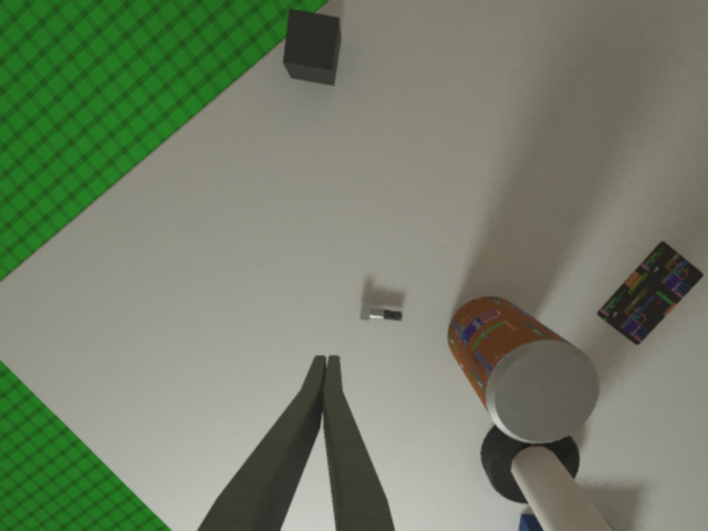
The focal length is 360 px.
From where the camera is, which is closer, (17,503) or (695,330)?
(695,330)

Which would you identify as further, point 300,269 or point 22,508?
point 22,508

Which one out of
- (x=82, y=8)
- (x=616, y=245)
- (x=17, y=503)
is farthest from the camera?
(x=17, y=503)

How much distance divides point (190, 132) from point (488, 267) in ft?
0.94

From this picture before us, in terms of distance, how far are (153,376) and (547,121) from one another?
427mm

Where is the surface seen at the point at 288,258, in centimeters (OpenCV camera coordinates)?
(-6.0, -0.7, 32.8)

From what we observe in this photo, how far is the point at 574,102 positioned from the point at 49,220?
1498 mm

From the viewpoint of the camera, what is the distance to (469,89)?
0.985 feet

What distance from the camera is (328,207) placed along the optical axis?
0.32 m

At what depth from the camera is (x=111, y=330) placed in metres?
0.34

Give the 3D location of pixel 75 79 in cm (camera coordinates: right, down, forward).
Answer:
(-86.0, -57.7, 111.8)

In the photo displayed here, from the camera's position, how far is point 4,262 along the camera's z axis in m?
1.23

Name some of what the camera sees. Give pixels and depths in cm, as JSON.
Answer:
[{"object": "bolt", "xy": [378, 313], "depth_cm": 32.5}, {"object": "can", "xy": [522, 371], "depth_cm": 23.0}, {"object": "cube", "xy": [312, 47], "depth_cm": 26.1}, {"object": "card", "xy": [649, 293], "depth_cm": 33.3}]

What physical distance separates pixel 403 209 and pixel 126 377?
12.17 inches

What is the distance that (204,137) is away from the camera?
12.12 inches

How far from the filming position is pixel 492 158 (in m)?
0.31

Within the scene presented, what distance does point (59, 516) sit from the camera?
1422 mm

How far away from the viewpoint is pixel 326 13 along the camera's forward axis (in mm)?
290
